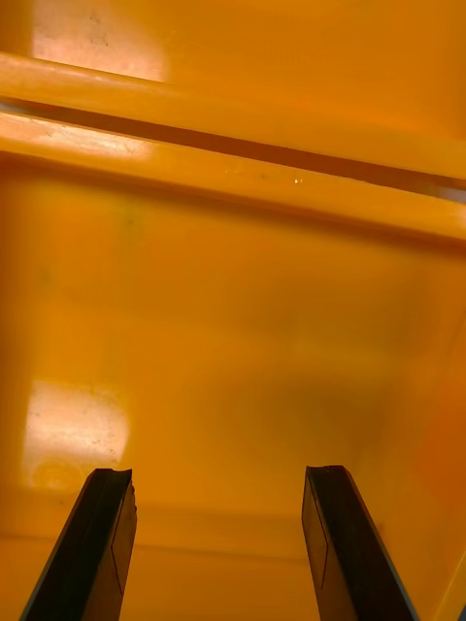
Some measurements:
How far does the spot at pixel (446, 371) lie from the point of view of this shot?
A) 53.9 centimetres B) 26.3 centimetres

B) 26.3 centimetres

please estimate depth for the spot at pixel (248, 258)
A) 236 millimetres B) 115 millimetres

A) 236 millimetres

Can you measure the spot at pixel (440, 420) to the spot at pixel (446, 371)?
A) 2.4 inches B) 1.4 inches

B) 1.4 inches

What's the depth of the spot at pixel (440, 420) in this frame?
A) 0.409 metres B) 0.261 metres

B) 0.261 metres

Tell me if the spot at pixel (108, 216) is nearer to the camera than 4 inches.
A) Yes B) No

B) No

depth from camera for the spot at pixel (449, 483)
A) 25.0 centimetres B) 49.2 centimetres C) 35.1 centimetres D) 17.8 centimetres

A) 25.0 centimetres

